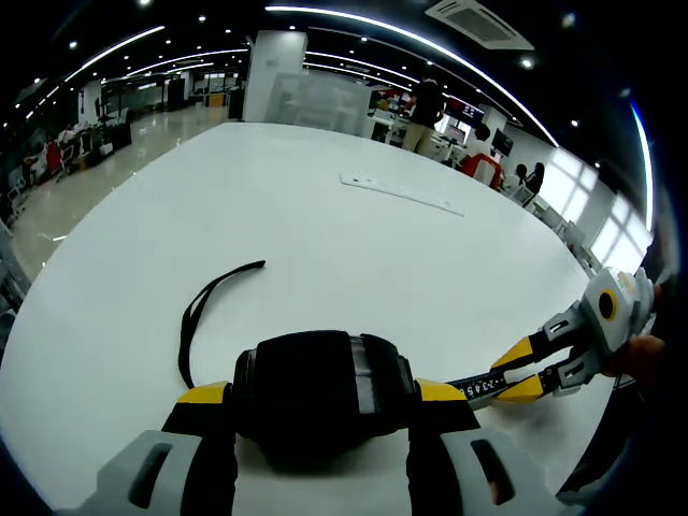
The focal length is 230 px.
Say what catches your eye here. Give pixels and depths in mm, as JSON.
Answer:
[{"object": "black tape measure case", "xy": [323, 391], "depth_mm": 67}, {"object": "white power strip", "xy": [404, 191], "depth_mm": 409}]

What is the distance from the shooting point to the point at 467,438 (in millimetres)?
53

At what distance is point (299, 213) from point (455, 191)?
0.448 meters

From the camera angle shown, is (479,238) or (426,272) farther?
(479,238)

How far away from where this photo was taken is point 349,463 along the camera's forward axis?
0.358ft

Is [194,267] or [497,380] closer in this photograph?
[497,380]

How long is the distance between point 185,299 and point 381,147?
28.31 inches

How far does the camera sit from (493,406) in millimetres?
143

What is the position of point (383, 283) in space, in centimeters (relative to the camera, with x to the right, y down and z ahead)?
(5.1, 1.0, 22.6)

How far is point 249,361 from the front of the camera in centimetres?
8.9

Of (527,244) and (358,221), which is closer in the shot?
(358,221)

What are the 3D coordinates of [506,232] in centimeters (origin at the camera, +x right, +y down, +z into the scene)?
(41.3, -9.7, 41.8)

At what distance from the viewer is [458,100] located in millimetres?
3378

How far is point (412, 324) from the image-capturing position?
19.6 centimetres

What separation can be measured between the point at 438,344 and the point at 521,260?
1.120 ft

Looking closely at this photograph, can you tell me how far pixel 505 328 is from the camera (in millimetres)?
211

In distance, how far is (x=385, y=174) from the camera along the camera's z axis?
1.502ft

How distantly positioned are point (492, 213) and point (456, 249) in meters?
0.330
